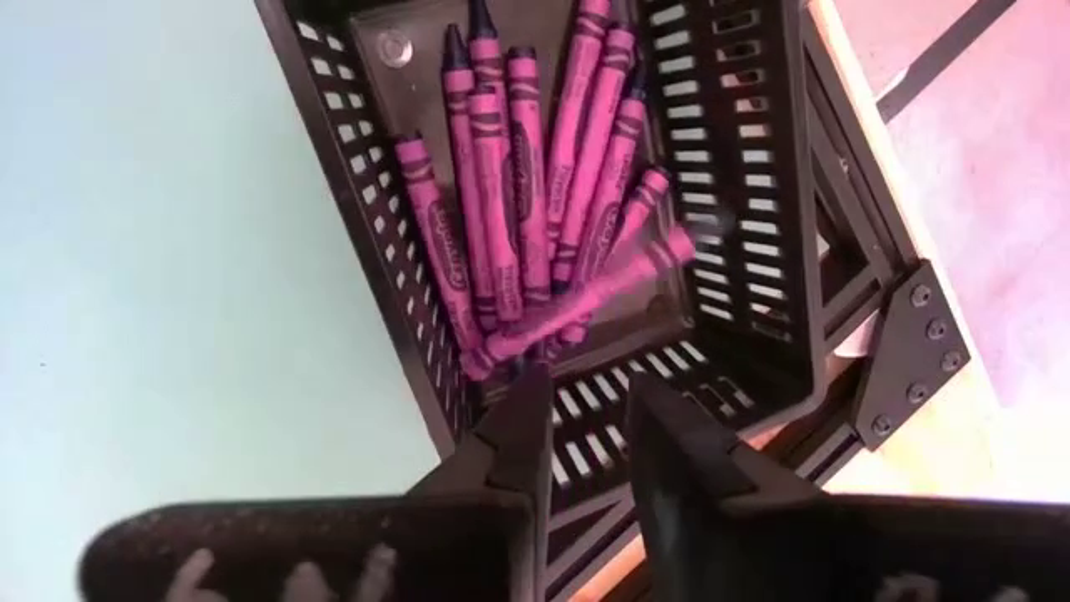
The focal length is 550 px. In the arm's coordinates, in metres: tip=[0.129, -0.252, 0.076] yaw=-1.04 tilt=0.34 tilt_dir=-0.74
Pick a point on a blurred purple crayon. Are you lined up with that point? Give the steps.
Blurred purple crayon: pixel (577, 310)
Going straight down, the gripper lands at: (507, 310)
Offset right in the picture ~ 0.024 m
Offset up in the picture ~ -0.001 m
Picture right, in the arm's axes = (cos(yaw), sin(yaw)) = (cos(-1.04), sin(-1.04)) = (0.506, -0.862)
Picture up, in the arm's axes = (-sin(yaw), cos(yaw)) = (0.862, 0.506)
Move = offset right * picture right + offset up * picture up = 0.024 * (0.506, -0.862) + (-0.001) * (0.862, 0.506) = (0.011, -0.021) m
Goal = tip + move = (0.129, -0.252) + (0.011, -0.021) = (0.140, -0.273) m
Distance to move = sqrt(0.011**2 + (-0.021)**2) = 0.024 m
Lined up (within 0.02 m)? 0.024 >= 0.02, so no
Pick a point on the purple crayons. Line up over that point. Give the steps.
Purple crayons: pixel (520, 168)
Going straight down, the gripper lands at: (507, 310)
Offset right in the picture ~ 0.006 m
Offset up in the picture ~ 0.044 m
Picture right, in the arm's axes = (cos(yaw), sin(yaw)) = (cos(-1.04), sin(-1.04)) = (0.506, -0.862)
Picture up, in the arm's axes = (-sin(yaw), cos(yaw)) = (0.862, 0.506)
Move = offset right * picture right + offset up * picture up = 0.006 * (0.506, -0.862) + 0.044 * (0.862, 0.506) = (0.041, 0.017) m
Goal = tip + move = (0.129, -0.252) + (0.041, 0.017) = (0.170, -0.235) m
Distance to move = sqrt(0.041**2 + 0.017**2) = 0.044 m
Already lined up (within 0.02 m)? 0.044 >= 0.02, so no
